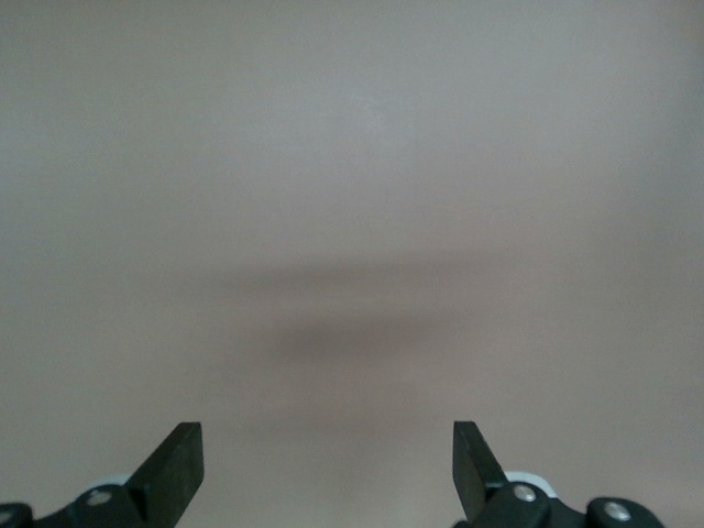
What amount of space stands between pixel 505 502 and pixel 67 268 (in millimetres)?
619

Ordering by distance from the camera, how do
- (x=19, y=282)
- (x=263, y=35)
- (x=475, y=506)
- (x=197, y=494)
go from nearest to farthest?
(x=475, y=506)
(x=263, y=35)
(x=19, y=282)
(x=197, y=494)

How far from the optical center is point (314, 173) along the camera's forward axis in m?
0.539

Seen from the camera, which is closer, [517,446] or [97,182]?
[97,182]

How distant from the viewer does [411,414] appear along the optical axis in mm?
601

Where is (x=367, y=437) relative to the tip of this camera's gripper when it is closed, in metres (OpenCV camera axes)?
(0.028, 0.178, 0.443)

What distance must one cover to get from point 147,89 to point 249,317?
31.0 cm

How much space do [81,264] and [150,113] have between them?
0.710ft

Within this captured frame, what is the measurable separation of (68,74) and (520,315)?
2.128 feet

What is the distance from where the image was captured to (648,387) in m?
0.600

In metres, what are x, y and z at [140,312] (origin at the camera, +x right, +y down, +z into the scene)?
(-0.289, 0.059, 0.569)

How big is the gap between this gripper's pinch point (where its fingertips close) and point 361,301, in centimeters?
40.7

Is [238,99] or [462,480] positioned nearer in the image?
[462,480]

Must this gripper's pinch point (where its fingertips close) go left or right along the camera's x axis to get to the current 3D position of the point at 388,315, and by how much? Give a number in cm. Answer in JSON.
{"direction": "right", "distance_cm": 5.5}

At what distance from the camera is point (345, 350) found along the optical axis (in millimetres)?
583

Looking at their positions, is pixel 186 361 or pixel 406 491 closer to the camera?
pixel 186 361

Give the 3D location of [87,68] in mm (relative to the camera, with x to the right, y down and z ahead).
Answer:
(-325, -242, 512)

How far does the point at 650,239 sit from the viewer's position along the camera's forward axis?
1.838 feet

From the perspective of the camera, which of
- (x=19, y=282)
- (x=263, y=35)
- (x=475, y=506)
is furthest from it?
(x=19, y=282)

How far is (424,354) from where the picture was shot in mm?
585

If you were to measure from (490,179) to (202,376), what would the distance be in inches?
18.34

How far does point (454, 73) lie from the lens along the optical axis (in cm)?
51.9

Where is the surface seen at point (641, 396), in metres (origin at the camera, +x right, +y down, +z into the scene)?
(0.408, 0.182, 0.602)

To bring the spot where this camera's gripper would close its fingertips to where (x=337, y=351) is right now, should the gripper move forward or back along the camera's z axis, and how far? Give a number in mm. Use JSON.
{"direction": "forward", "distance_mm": 418}

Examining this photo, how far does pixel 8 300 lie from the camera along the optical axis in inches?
22.19

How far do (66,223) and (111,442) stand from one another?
1.026ft

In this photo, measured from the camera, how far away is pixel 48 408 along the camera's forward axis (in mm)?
593
